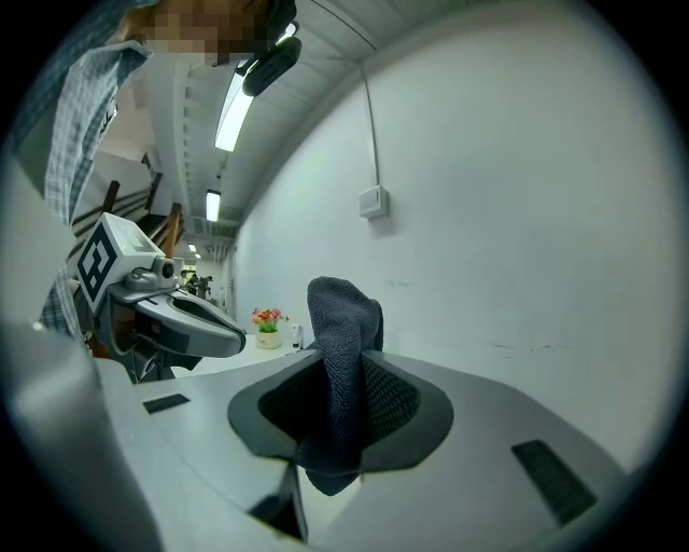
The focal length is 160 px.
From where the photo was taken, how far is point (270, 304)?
4.217 feet

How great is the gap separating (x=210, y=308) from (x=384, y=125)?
78.4cm

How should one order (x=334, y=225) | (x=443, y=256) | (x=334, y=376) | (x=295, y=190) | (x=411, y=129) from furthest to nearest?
(x=295, y=190) > (x=334, y=225) > (x=411, y=129) > (x=443, y=256) > (x=334, y=376)

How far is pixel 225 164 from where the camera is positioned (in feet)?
5.784

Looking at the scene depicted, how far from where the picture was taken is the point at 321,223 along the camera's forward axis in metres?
0.783

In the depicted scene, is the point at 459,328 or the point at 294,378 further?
the point at 459,328

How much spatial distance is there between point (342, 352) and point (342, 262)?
1.832 ft

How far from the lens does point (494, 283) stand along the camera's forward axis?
0.914 feet

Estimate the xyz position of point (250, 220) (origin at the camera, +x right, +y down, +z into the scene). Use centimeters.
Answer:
(-151.9, -85.1, 235.5)

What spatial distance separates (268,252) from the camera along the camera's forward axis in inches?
55.19

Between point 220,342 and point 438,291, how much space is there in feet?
1.421

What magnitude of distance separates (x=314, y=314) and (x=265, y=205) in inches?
78.19

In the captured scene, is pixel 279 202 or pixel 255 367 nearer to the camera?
pixel 255 367

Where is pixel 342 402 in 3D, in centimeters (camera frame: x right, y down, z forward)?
(-0.1, 7.8, 8.3)

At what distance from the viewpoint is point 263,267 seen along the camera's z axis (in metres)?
1.513

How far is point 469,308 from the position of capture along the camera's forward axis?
31.6 cm

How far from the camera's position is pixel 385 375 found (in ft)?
0.241

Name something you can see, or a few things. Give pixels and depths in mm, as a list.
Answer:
- cloth [342, 334]: 102 mm
